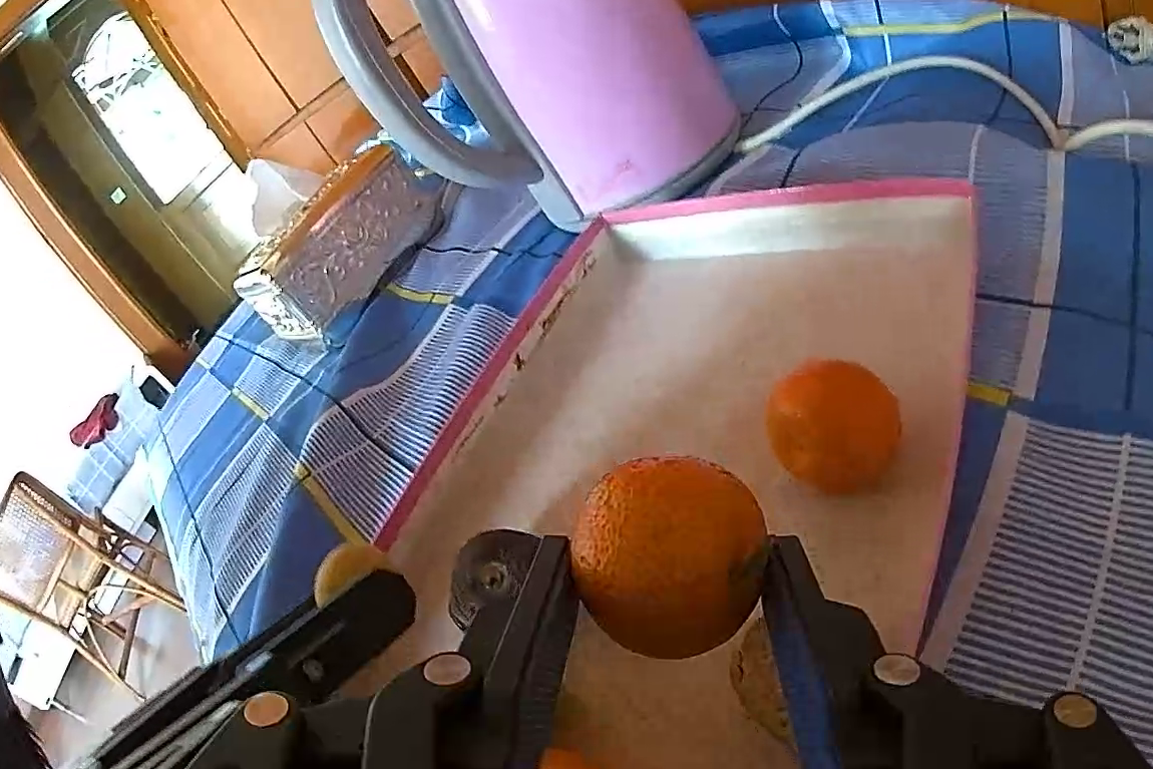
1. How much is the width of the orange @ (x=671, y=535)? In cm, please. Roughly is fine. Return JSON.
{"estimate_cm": 4}
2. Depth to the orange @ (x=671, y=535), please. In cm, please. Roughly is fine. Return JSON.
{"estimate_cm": 10}
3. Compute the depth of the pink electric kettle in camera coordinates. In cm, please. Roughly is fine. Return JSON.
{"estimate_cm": 28}
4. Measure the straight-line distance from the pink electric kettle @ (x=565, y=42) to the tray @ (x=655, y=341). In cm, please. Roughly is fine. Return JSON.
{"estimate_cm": 17}
